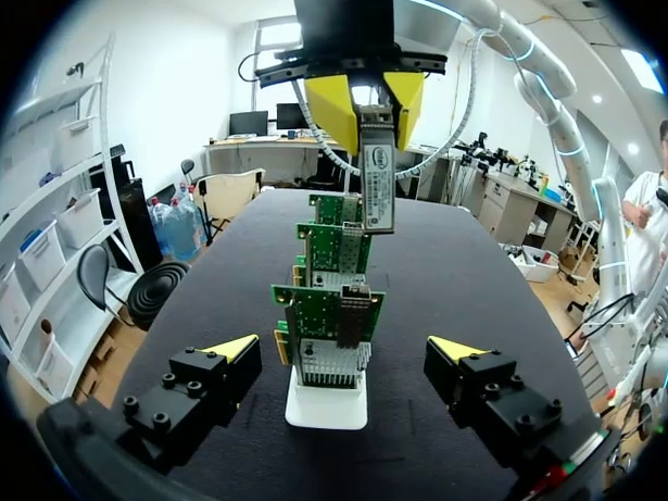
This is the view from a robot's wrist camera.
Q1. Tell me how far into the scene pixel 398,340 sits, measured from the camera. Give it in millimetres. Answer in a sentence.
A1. Pixel 398,340 lies at roughly 267 millimetres from the camera.

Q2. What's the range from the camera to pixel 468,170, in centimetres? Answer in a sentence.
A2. Seen from the camera, pixel 468,170 lies at a depth of 204.3 centimetres.

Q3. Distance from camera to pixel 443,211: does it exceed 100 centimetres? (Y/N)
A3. N

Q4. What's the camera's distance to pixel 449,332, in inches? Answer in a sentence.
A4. In this image, the depth of pixel 449,332 is roughly 10.9 inches.

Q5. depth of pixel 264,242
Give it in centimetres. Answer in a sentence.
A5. The distance between the lens and pixel 264,242 is 44.1 centimetres.

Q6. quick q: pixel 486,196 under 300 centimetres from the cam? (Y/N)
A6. Y

